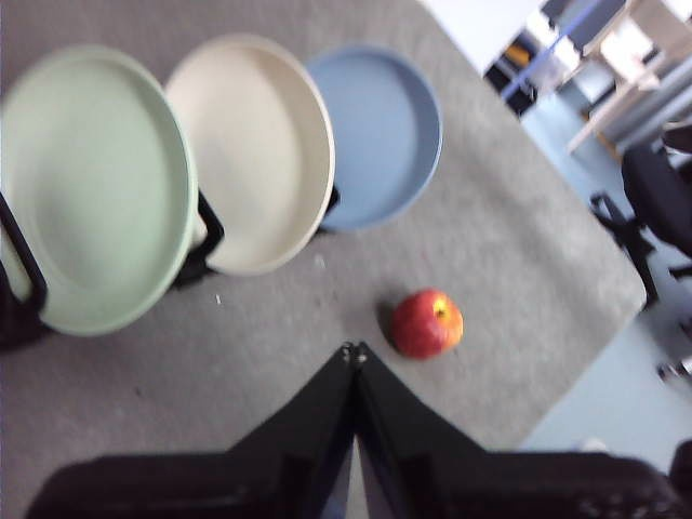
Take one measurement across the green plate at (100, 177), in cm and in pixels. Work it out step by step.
Physical span ~ 19.8 cm
Edges: (60, 52), (140, 315)
Span in the image = sqrt((140 - 60)**2 + (315 - 52)**2) = 275 px
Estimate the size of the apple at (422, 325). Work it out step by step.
Physical span ~ 7.6 cm
Edges: (393, 340), (457, 308)
Span in the image = sqrt((457 - 393)**2 + (340 - 308)**2) = 72 px
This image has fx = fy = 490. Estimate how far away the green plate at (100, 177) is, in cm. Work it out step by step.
Distance = focal length * physical span / span in the image = 490 * 19.8 / 275 = 35.3 cm
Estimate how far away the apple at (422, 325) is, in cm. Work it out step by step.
Distance = focal length * physical span / span in the image = 490 * 7.6 / 72 = 51.7 cm
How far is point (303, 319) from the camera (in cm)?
49.7
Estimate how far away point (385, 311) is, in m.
0.559
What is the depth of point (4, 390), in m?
0.350
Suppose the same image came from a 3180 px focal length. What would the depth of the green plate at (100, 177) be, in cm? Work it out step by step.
Distance = focal length * physical span / span in the image = 3180 * 19.8 / 275 = 229.0 cm
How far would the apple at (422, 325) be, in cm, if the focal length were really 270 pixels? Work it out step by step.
Distance = focal length * physical span / span in the image = 270 * 7.6 / 72 = 28.5 cm
